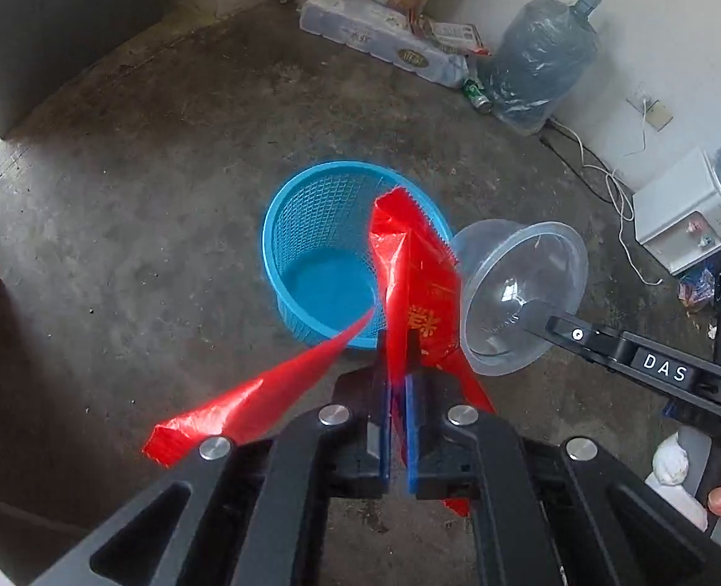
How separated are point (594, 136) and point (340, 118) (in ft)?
3.045

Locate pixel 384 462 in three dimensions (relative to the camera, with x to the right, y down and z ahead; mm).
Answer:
(4, 36, 75)

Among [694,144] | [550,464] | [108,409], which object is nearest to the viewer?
[550,464]

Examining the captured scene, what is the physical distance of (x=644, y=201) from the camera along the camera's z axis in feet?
3.515

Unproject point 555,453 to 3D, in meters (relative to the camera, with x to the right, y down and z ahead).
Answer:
(0.040, 0.036, 0.069)

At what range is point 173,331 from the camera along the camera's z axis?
0.562m

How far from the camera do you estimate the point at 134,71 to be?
68.3cm

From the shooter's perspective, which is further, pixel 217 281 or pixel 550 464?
pixel 217 281

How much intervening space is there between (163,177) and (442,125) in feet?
2.275

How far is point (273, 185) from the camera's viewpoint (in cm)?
70.2

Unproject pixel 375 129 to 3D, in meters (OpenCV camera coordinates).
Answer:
(0.031, -0.380, 0.832)

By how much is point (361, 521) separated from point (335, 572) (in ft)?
0.342

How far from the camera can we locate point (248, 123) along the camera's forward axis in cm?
73.1

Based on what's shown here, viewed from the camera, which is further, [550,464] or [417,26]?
[417,26]

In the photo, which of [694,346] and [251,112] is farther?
[694,346]

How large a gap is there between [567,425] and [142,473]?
0.823 m

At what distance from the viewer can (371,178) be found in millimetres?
514

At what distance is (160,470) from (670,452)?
61.0 centimetres

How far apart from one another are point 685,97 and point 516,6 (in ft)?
2.141

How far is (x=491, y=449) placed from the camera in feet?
0.227

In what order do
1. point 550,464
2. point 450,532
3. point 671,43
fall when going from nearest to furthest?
point 550,464
point 450,532
point 671,43

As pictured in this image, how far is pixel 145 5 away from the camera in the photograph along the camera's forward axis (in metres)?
0.659

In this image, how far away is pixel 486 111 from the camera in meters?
0.977
